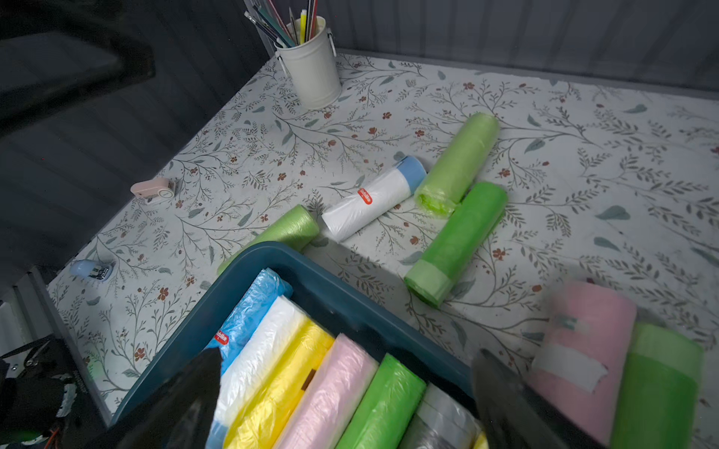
With columns numbered from the right edge, is the column shift that would bring the pink roll located at (x=578, y=365) to the centre positive or negative? Format: JSON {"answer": "positive"}
If a box is put right beside the green roll located at (x=433, y=276) on its left-hand side in the picture, is it horizontally closer to the pink roll located at (x=578, y=365) than the green roll located at (x=433, y=276) is? Format: JSON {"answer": "no"}
